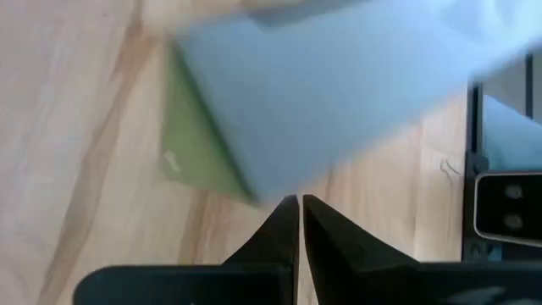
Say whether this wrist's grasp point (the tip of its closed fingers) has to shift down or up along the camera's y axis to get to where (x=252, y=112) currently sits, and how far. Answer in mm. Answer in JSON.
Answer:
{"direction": "up", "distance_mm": 42}

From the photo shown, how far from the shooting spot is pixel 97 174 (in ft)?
0.38

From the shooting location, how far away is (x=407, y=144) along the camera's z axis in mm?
181

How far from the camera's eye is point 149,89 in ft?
0.42

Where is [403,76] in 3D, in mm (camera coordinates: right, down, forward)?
(90, -54, 189)

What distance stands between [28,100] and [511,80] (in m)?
0.33

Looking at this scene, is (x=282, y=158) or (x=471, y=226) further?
(x=471, y=226)

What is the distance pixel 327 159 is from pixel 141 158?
0.10 meters

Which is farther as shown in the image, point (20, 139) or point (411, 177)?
point (411, 177)

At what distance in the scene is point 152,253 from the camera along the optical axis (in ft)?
0.40

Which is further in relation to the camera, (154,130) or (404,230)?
(404,230)

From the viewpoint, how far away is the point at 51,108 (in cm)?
11.4

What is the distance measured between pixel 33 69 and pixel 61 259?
79 millimetres

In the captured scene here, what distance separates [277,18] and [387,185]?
4.76 inches

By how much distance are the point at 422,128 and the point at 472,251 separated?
0.09m

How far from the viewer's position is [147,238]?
120mm

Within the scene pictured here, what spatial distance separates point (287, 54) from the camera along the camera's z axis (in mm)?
158

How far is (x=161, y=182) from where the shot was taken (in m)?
0.12

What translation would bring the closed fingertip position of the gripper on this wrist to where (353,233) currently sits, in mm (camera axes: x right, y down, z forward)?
(11, 1, -38)

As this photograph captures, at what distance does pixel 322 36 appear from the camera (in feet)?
0.55

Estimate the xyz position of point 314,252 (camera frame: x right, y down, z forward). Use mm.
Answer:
(13, 31, 86)

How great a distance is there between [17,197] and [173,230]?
0.06 meters

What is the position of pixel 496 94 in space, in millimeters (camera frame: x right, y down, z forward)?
(183, -50, 222)

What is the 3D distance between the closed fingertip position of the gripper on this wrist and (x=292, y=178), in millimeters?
40

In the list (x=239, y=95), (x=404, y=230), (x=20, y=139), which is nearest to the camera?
(x=20, y=139)

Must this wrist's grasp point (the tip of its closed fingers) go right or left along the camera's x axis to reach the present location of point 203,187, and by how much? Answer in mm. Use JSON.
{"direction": "left", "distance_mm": 44}

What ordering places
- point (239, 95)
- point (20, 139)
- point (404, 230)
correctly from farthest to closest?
point (404, 230) > point (239, 95) > point (20, 139)
